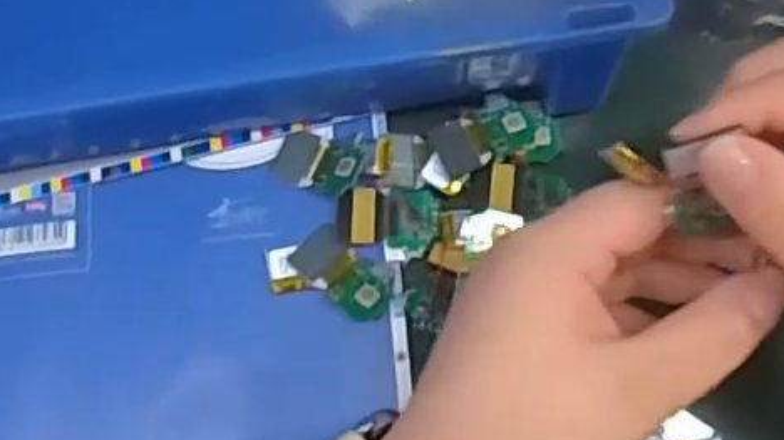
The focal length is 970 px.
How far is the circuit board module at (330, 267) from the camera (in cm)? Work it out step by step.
Endpoints: (267, 253), (393, 297)
Physical size: about 5.0 cm
Size in the image = sqrt((393 - 267)^2 + (297 - 253)^2) = 133 px
Distance = focal length * physical size / size in the image = 970 * 5.0 / 133 = 36.5 cm
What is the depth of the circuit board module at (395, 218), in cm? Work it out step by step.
Endpoints: (336, 222), (441, 222)
Physical size: about 4.0 cm
Size in the image = 441 - 336 = 105 px
Distance = focal length * physical size / size in the image = 970 * 4.0 / 105 = 37.0 cm
